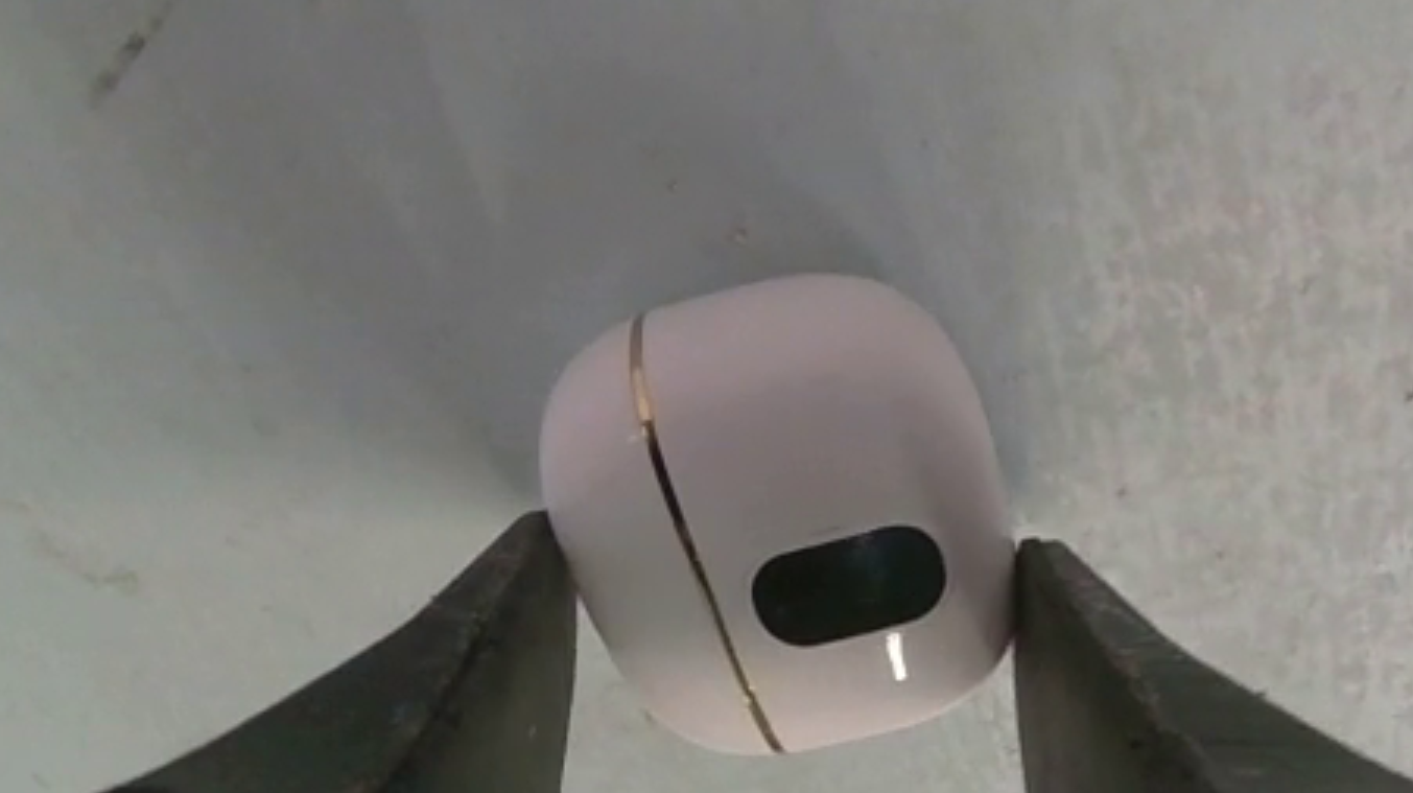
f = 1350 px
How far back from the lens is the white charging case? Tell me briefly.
About 12.5cm from the camera.
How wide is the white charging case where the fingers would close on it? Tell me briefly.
Looks like 4.3cm.
